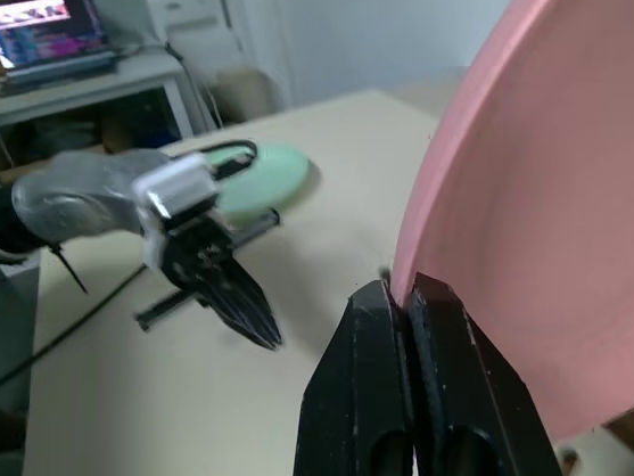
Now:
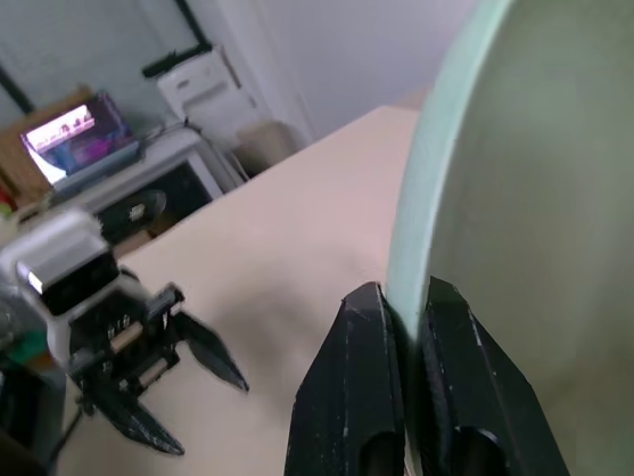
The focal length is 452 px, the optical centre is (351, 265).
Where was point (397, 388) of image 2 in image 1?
on the gripper
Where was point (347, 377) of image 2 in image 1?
on the gripper
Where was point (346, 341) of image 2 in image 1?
on the gripper
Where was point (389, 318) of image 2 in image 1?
on the gripper
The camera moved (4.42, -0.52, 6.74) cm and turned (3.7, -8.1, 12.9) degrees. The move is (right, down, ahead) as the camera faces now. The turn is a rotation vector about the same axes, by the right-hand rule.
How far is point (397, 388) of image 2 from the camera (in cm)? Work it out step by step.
In image 1: it moves with the camera, so can't triangulate
Depth ~ 6.4 cm
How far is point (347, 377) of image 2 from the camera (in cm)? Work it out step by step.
In image 1: it moves with the camera, so can't triangulate
Depth ~ 6.5 cm
